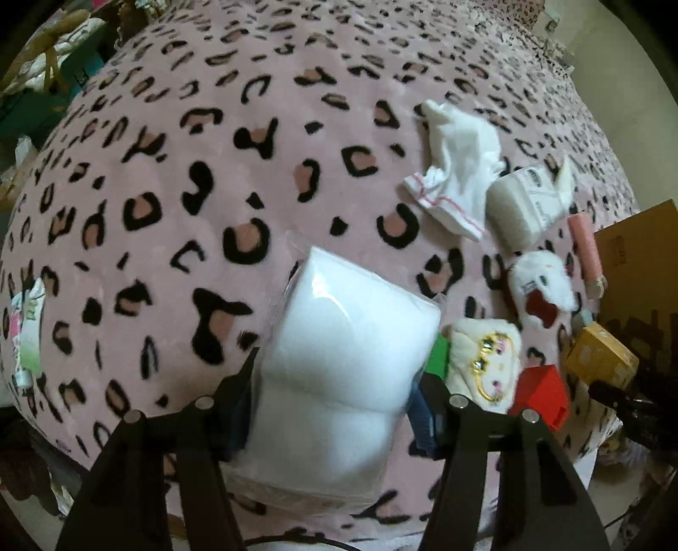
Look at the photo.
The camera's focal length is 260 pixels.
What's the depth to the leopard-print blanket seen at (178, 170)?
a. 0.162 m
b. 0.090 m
a.
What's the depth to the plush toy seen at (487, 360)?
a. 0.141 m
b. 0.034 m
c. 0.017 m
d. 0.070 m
a.
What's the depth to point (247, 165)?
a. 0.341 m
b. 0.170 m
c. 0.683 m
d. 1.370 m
b.
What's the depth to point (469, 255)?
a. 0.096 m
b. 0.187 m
b.
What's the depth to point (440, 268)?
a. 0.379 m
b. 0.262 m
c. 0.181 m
c.
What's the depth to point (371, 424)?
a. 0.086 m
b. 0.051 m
a.
